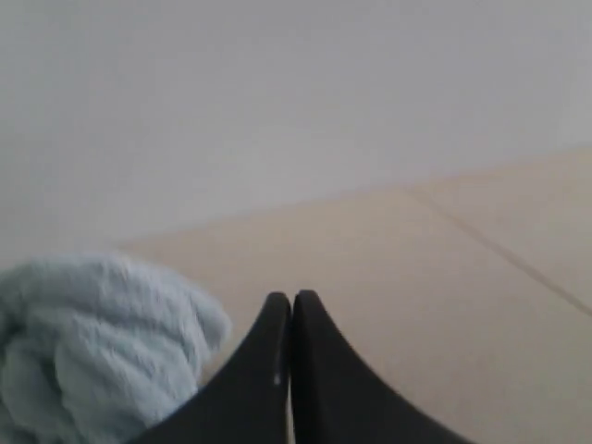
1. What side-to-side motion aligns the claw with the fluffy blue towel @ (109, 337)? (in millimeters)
left 88 mm
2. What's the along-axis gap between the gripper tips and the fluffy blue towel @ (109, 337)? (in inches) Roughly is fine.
3 in
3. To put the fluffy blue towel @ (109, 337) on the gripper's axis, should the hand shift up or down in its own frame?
down
